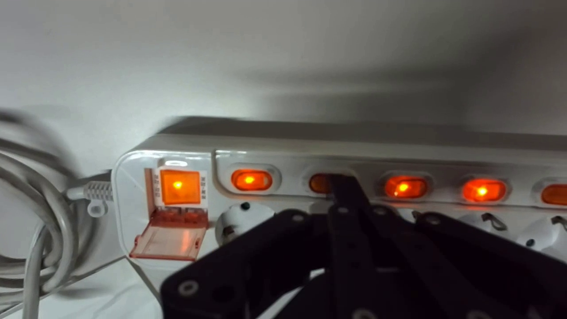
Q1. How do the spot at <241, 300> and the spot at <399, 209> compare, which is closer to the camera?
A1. The spot at <241, 300>

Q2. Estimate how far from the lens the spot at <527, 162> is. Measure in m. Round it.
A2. Approximately 0.17 m

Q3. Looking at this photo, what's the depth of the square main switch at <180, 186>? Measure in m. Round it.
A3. Approximately 0.18 m

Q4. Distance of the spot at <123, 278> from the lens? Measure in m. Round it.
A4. Approximately 0.24 m

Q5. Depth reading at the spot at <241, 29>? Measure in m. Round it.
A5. Approximately 0.19 m

